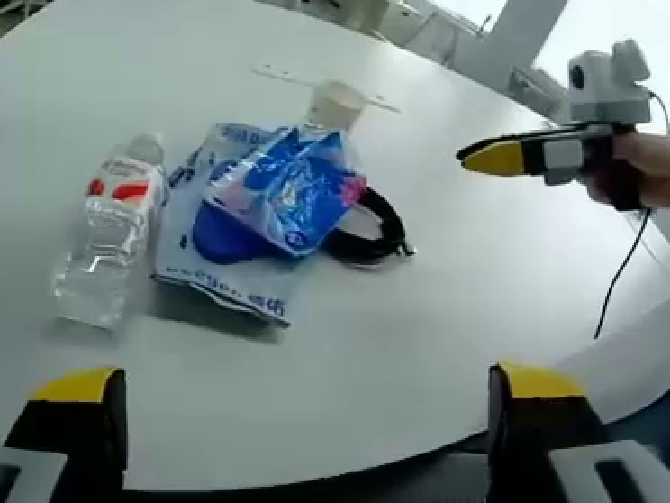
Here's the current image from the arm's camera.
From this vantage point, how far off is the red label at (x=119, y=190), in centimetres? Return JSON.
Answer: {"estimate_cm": 22}
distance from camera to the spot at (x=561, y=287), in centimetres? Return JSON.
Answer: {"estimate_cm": 50}
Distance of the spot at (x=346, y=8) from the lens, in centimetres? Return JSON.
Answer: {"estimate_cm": 349}
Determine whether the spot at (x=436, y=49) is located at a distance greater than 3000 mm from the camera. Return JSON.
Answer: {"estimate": false}
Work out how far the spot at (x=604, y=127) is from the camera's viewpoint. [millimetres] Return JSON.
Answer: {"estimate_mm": 242}
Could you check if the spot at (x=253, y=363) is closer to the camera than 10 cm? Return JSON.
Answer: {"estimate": false}
